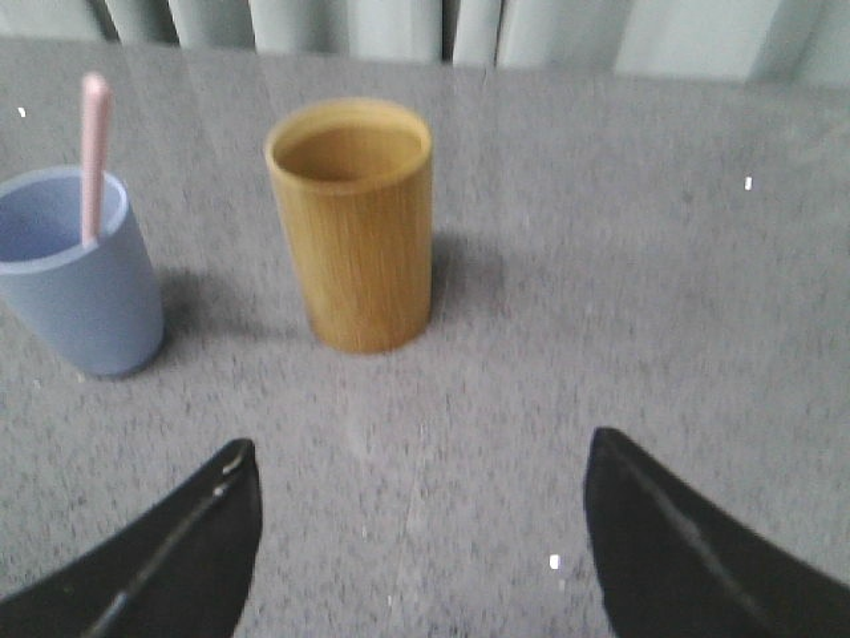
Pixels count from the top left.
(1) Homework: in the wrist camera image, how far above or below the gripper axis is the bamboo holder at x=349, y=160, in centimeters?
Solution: I'd say 1.8 cm up.
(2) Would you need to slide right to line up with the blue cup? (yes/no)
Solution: no
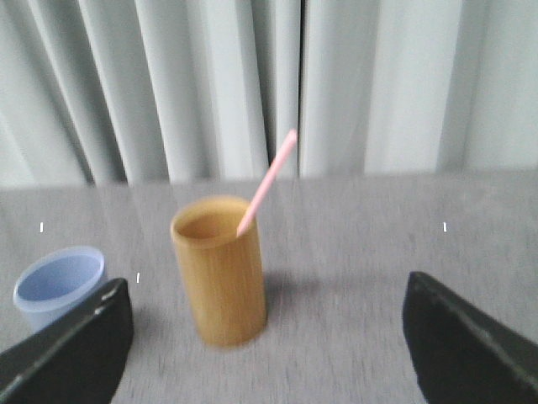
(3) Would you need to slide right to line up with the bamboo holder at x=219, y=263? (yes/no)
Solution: no
